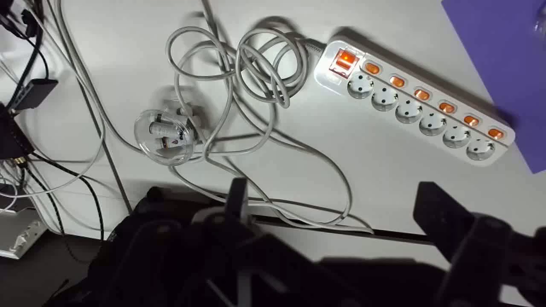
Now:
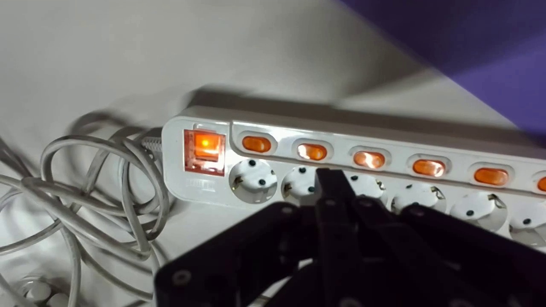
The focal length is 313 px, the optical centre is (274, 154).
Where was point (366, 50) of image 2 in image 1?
[443, 39]
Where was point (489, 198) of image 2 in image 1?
[465, 132]
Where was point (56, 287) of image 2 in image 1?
[196, 111]
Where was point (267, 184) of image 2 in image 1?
[362, 90]
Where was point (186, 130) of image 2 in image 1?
[340, 49]
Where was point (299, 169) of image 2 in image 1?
[383, 89]
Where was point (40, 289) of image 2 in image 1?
[187, 109]
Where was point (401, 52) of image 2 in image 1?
[459, 47]
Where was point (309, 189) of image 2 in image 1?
[382, 101]
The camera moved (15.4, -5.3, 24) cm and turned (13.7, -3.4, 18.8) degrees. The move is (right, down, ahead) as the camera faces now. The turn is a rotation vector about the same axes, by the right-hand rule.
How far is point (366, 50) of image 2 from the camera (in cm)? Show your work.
Same point in image 1: (443, 39)
Lens distortion: small
With the camera's turn undone = (443, 39) rotated by (-13.7, 3.4, -18.8) degrees = (421, 67)
Parallax in x = 421 - 366 = 55 px
Pixels from centre = 421 - 274 = 147 px
Depth = (focal length * move right - pixels from centre * move ahead) / parallax = (313 * 15.4 - 147 * 24) / 55 = (4820.2 - 3528) / 55 = 1292.2 / 55 = 23.5 cm
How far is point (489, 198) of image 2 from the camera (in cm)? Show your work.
Same point in image 1: (465, 132)
Lens distortion: small
With the camera's turn undone = (465, 132) rotated by (-13.7, 3.4, -18.8) degrees = (483, 141)
Parallax in y = 141 - 198 = -57 px
Pixels from centre = 141 - 154 = -13 px
Depth = (focal length * move down - pixels from centre * move ahead) / parallax = (313 * (-5.3) - (-13) * 24) / (-57) = (-1658.9 - (-312)) / (-57) = -1346.9 / (-57) = 23.6 cm
